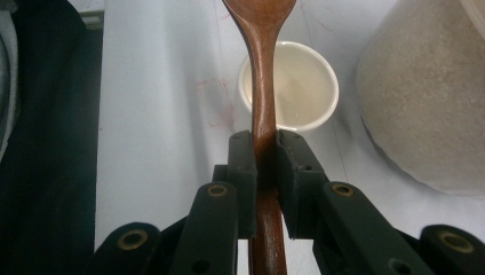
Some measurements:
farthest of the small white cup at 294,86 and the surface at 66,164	surface at 66,164
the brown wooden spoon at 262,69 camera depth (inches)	3.7
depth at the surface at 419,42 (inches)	5.5
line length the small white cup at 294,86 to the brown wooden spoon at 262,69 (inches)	4.2
